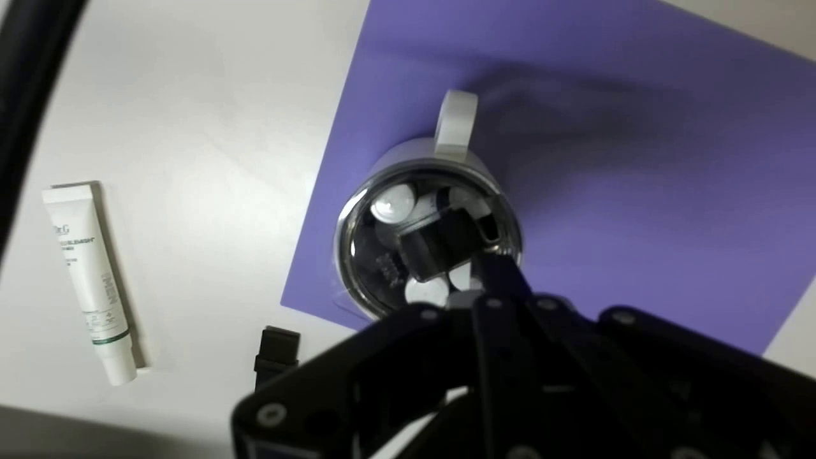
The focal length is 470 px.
* **depth of the white squeeze tube at pixel (69, 201) (mm):** 306
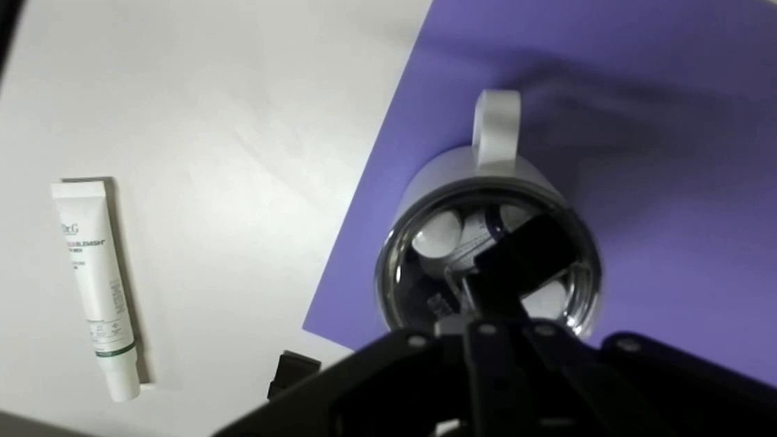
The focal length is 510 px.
* **depth of the purple sheet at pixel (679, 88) (mm):** 254
